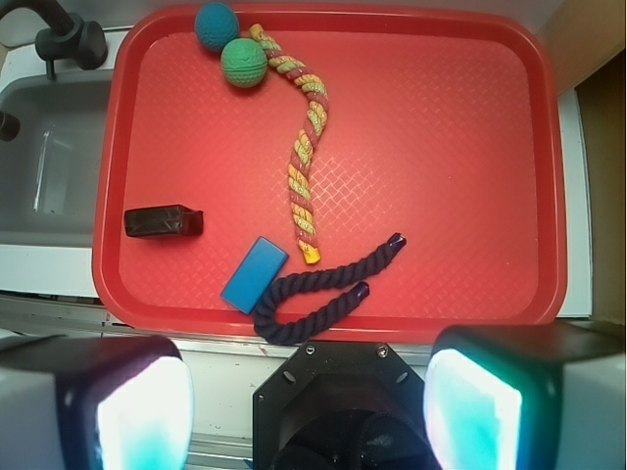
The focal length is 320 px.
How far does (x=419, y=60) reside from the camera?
302 millimetres

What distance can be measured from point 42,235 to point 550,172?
49.4 cm

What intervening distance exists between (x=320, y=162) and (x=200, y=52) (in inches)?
6.44

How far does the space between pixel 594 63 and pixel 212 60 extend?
34.1cm

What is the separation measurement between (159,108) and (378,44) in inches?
8.74

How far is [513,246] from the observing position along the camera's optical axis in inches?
11.22

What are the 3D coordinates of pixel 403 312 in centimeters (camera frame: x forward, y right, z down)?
(28.2, 9.3, 6.4)

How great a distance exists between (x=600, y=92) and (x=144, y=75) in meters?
0.446

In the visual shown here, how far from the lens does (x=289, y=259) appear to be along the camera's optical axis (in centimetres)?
28.4

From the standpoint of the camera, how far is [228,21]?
27.8 centimetres

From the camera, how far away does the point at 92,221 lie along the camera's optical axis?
31.0cm

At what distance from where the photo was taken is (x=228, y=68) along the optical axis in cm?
27.8

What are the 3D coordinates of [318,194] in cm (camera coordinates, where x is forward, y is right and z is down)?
(29.3, 1.9, -4.1)

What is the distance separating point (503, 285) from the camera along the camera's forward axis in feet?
0.926

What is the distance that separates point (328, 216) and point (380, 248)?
0.175ft

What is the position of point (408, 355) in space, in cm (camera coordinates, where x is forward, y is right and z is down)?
(28.2, 9.8, 10.3)

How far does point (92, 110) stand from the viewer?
1.051 feet

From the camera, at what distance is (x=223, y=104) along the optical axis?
0.995 ft
